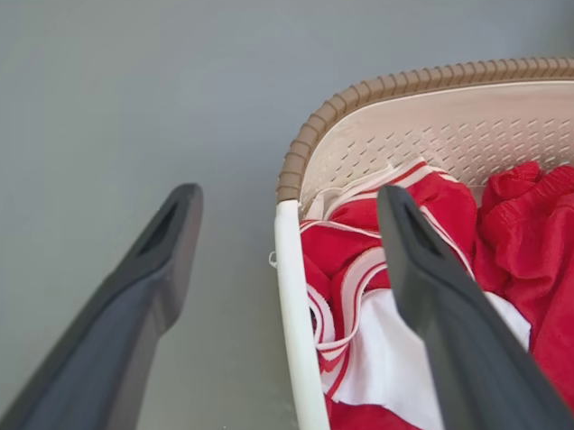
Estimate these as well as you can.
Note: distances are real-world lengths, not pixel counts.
As the crow flies, the point at (12, 53) to the point at (562, 352) is 44cm.
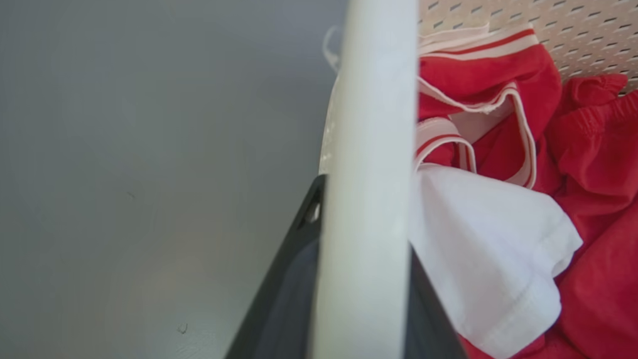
As the crow flies, the point at (487, 216) to the point at (461, 280) is 3cm.
